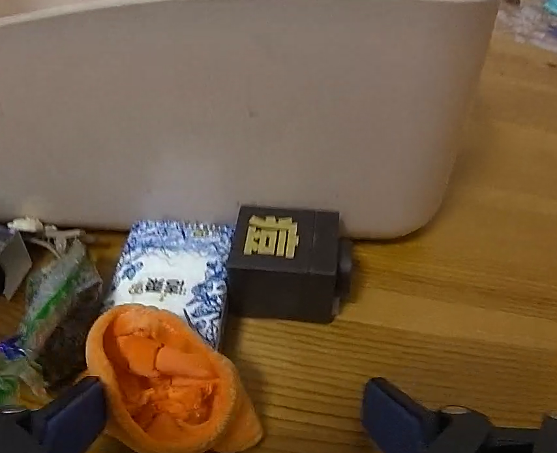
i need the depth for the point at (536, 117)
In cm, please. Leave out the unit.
30.0

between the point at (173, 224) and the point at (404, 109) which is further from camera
point at (173, 224)

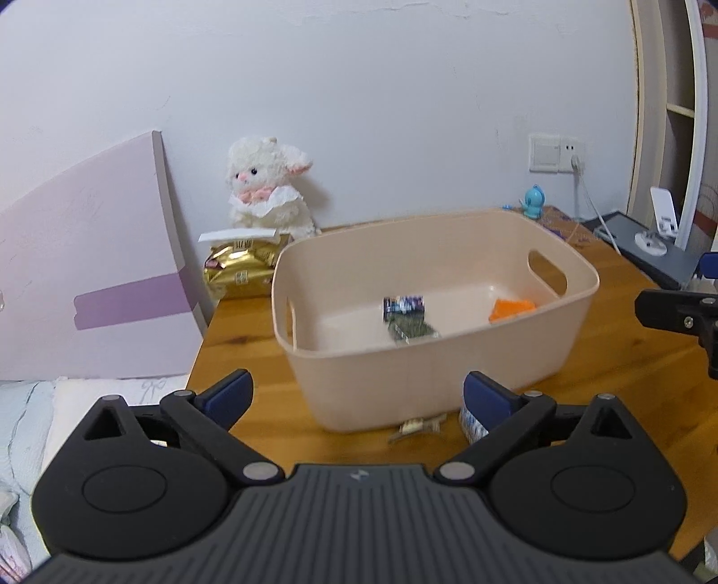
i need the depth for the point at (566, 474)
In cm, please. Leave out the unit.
5.1

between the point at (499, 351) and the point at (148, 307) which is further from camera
point at (148, 307)

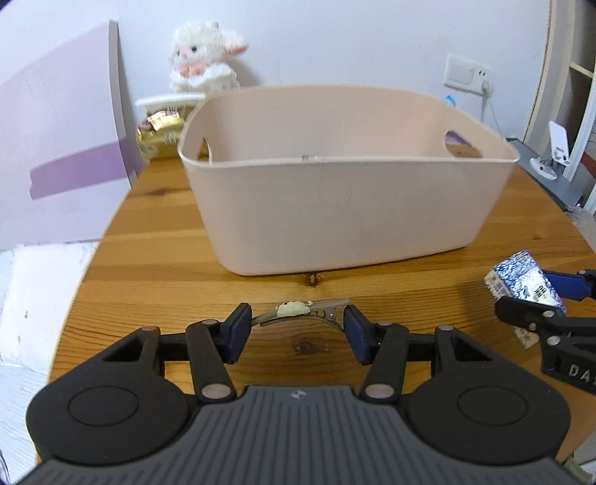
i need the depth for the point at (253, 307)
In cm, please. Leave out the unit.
22.2

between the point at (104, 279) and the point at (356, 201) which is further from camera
point at (104, 279)

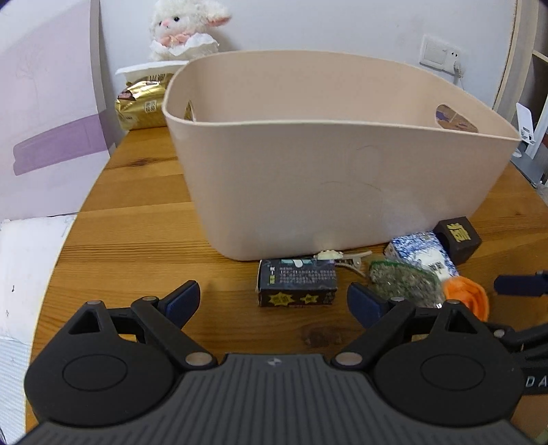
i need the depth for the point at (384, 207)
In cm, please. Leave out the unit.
15.3

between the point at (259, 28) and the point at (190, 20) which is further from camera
point at (259, 28)

